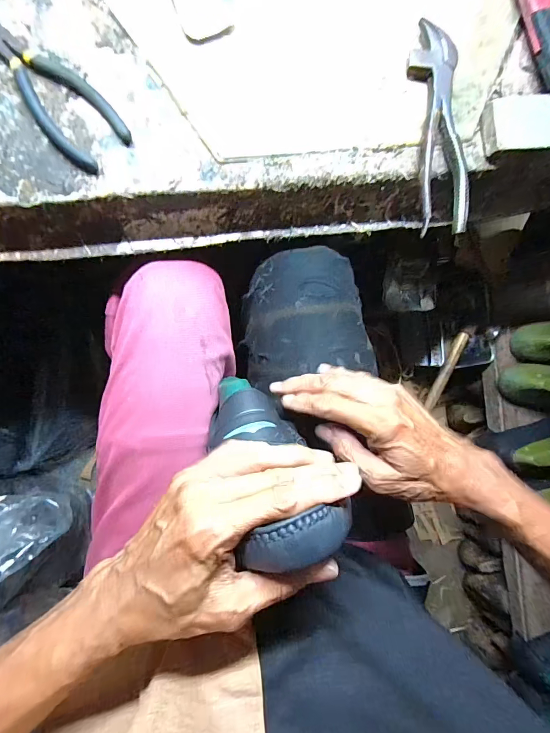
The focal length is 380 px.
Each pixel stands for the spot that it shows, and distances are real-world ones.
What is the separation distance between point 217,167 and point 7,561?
0.571 meters

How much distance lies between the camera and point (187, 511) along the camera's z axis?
8.73 inches

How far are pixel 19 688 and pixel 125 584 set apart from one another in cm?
8.4

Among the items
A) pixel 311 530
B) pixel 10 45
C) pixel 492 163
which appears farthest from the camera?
pixel 492 163

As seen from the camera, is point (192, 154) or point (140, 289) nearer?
point (192, 154)

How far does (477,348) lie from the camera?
2.471 ft

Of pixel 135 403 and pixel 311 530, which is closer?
pixel 311 530

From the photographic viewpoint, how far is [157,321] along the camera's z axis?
0.382 meters

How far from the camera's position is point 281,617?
0.948ft

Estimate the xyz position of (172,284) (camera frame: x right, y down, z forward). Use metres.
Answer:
(-0.106, -0.085, 0.390)

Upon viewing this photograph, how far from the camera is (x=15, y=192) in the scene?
31.8 cm

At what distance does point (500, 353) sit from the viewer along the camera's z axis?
0.749 m

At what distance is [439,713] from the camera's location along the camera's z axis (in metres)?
0.228

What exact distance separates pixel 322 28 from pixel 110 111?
213 mm

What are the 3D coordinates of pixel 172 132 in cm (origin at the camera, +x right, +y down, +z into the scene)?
(-9.1, -20.9, 33.6)

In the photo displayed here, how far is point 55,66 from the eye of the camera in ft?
1.025

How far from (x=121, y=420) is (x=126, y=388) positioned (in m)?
0.032

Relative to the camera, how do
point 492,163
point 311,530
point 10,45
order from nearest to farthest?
point 311,530
point 10,45
point 492,163

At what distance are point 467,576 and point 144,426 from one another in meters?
0.972

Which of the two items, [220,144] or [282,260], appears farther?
[282,260]

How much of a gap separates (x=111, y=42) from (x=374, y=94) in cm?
23.8

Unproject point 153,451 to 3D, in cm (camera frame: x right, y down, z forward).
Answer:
(-11.9, 8.4, 37.0)

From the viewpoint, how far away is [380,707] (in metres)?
0.227
